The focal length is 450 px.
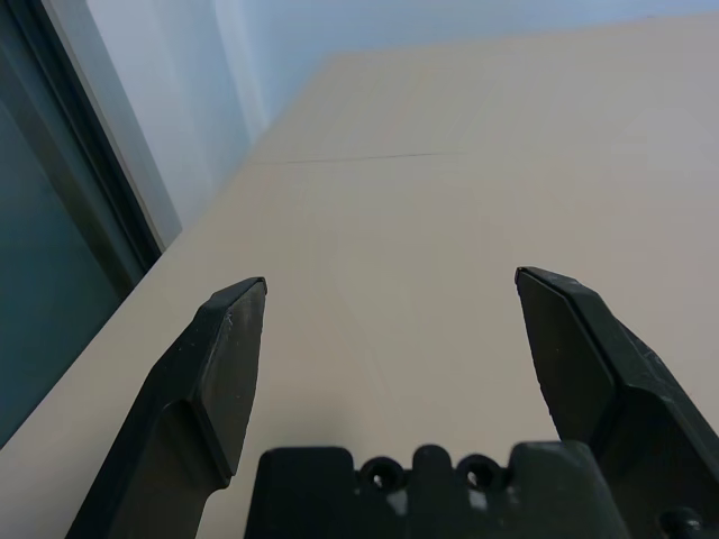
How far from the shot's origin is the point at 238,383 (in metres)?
0.10

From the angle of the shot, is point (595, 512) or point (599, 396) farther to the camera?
point (599, 396)

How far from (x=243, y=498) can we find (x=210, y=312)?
13.4 centimetres

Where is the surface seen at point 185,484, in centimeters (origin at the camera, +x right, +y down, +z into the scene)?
(-3.3, 3.9, 8.0)

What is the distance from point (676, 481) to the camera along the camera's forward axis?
0.07 meters

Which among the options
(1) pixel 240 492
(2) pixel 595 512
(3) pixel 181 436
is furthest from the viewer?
(1) pixel 240 492

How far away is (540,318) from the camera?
0.11 m

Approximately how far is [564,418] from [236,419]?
2.82 inches

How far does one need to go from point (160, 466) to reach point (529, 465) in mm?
59

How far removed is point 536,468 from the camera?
2.34 inches

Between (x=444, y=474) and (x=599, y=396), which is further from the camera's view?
(x=599, y=396)

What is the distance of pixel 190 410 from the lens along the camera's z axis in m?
0.08

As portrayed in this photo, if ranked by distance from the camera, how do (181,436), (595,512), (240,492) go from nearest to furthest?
(595,512), (181,436), (240,492)

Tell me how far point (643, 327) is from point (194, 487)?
25.9cm

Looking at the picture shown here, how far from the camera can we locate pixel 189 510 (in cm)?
8.1

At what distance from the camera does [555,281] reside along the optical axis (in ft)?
0.35

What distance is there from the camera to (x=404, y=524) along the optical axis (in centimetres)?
5.4

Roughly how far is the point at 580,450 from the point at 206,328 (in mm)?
72

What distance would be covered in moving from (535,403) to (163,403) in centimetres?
19.3

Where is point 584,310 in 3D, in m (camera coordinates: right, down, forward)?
(0.047, 0.008, 0.094)

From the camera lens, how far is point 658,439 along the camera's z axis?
0.236 ft

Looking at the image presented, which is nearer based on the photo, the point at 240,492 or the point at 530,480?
the point at 530,480

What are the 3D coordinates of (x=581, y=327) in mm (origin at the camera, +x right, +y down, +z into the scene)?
(45, 12, 92)
